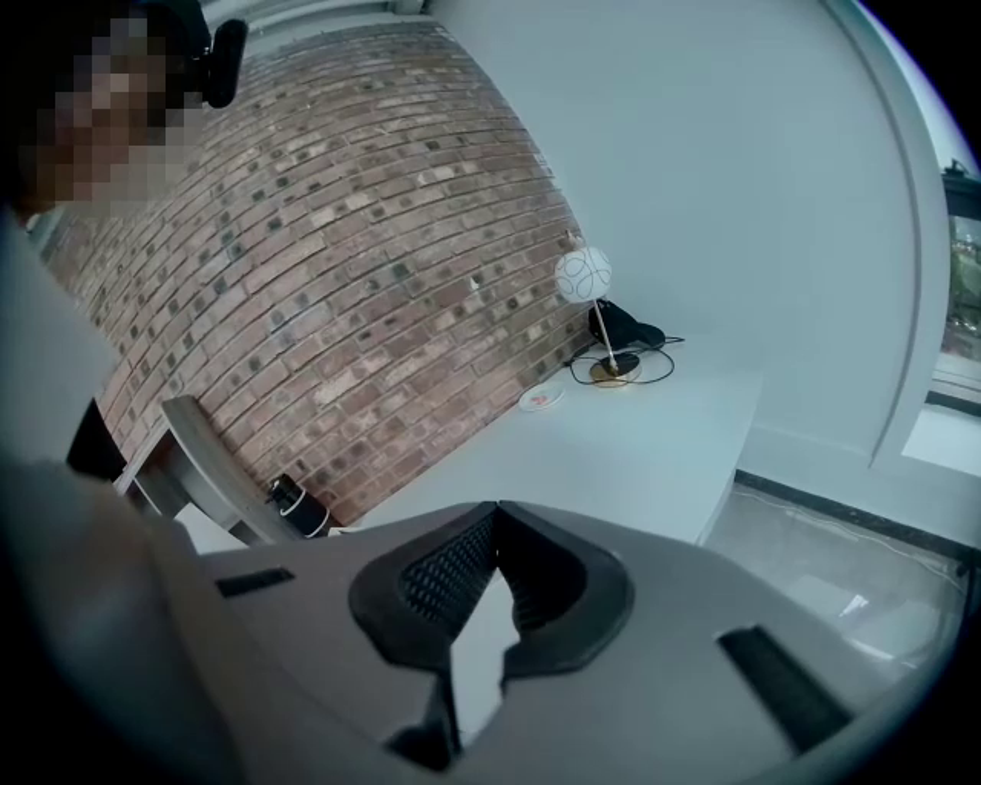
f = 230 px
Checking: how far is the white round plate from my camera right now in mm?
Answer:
Approx. 719mm
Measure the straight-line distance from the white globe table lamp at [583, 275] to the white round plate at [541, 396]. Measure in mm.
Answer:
Approx. 383mm
